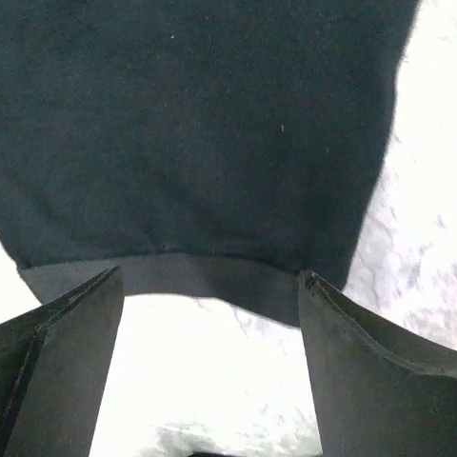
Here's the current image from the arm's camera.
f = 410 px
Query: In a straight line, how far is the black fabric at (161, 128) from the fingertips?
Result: 6.0 centimeters, roughly.
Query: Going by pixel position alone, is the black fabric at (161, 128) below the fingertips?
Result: No.
